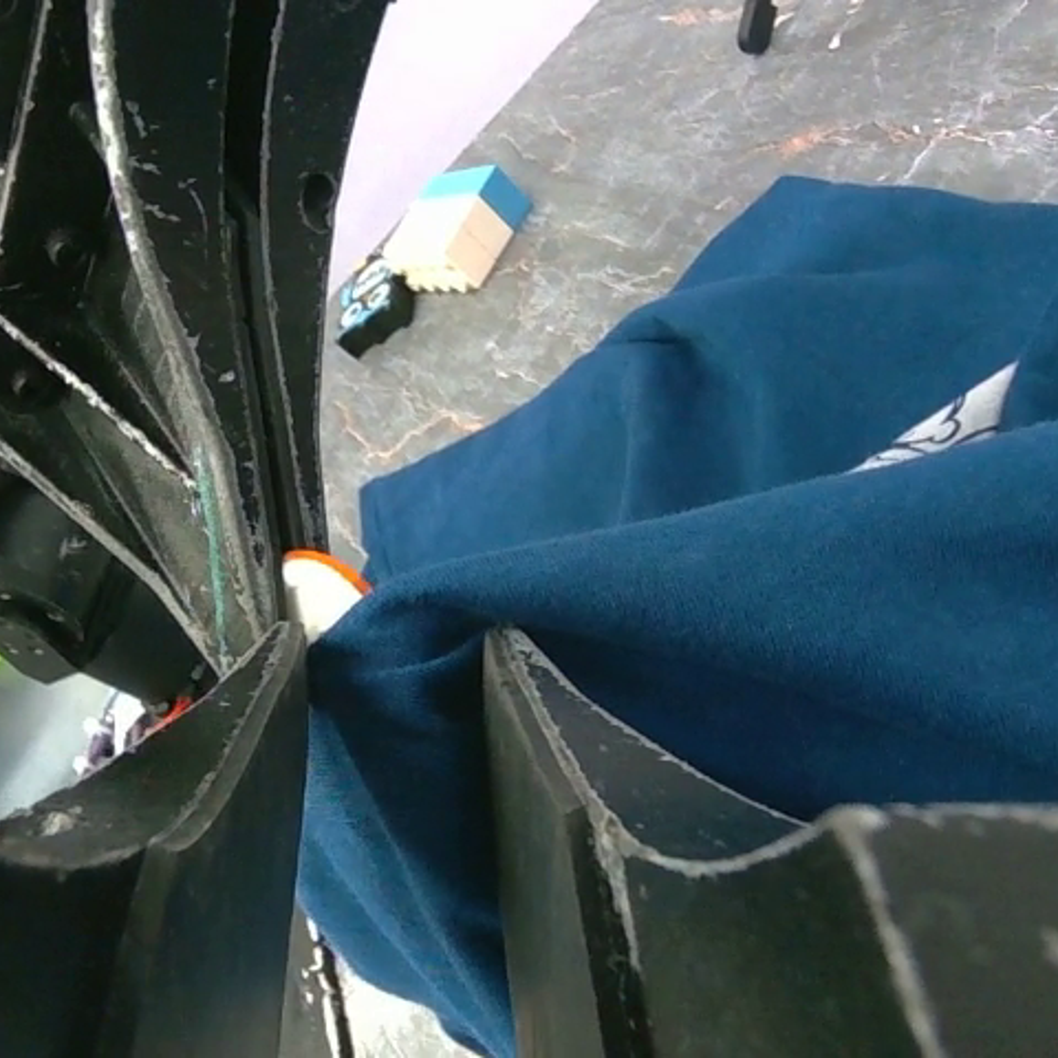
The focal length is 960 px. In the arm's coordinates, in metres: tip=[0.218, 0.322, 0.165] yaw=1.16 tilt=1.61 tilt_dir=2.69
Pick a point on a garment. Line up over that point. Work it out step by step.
Garment: at (1017, 618)
Spot straight below the gripper: (817, 917)
Offset right in the image ≈ 0.075 m
Offset up in the image ≈ 0.003 m
Image right, in the arm's axes = (cos(yaw), sin(yaw)) = (cos(1.16), sin(1.16)) = (0.399, 0.917)
Image up, in the arm's axes = (-sin(yaw), cos(yaw)) = (-0.917, 0.399)
Move = offset right × image right + offset up × image up = 0.075 × (0.399, 0.917) + 0.003 × (-0.917, 0.399) = (0.027, 0.070) m
Goal = tip + move = (0.218, 0.322) + (0.027, 0.070) = (0.245, 0.392) m
Length of the move = √(0.027² + 0.070²) = 0.075 m
Lined up before moving (within 0.02 m)? 0.075 ≥ 0.02, so no
